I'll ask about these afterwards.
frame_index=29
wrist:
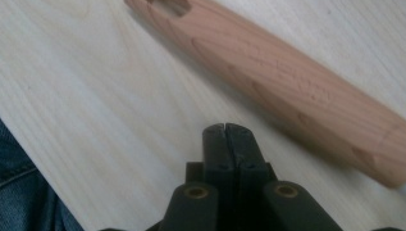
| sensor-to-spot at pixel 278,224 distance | 60 millimeters |
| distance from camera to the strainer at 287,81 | 95 millimeters |
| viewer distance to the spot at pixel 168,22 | 103 millimeters |
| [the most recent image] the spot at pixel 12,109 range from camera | 127 millimeters |
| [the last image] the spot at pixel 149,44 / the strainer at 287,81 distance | 60 millimeters |
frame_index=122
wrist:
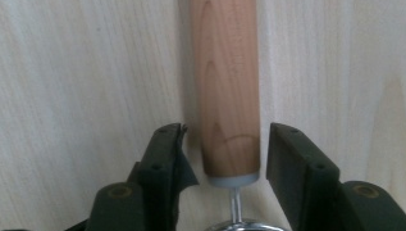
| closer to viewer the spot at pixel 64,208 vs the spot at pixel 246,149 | the spot at pixel 246,149 |
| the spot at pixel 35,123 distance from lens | 117 millimeters |
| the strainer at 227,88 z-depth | 90 millimeters |
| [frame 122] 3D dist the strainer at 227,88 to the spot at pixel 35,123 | 85 millimeters |
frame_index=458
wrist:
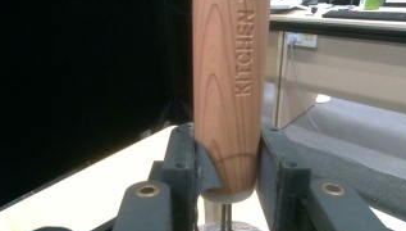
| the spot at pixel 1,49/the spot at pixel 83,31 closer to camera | the spot at pixel 1,49 |
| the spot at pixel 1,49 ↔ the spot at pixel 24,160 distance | 439 millimeters |
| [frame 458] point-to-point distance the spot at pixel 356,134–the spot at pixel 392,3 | 806 millimeters |
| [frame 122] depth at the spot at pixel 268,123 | 125 millimeters |
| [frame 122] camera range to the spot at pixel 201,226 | 140 millimeters |
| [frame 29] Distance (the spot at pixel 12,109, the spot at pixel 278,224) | 127 millimeters |
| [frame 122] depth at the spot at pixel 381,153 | 136 millimeters |
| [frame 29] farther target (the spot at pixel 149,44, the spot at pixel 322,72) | the spot at pixel 149,44 |
